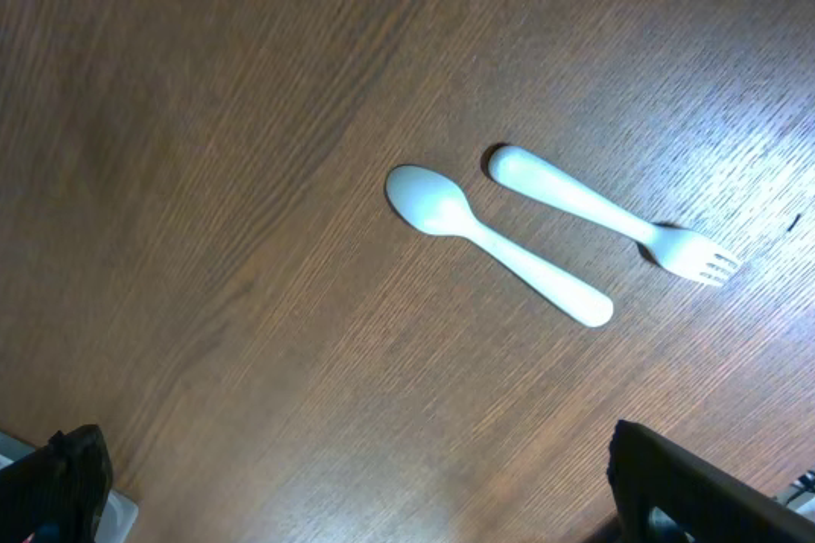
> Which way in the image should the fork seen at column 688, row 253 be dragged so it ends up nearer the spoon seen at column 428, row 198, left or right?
Left.
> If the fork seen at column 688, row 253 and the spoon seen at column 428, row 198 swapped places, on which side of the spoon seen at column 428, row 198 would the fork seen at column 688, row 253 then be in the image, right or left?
Left.
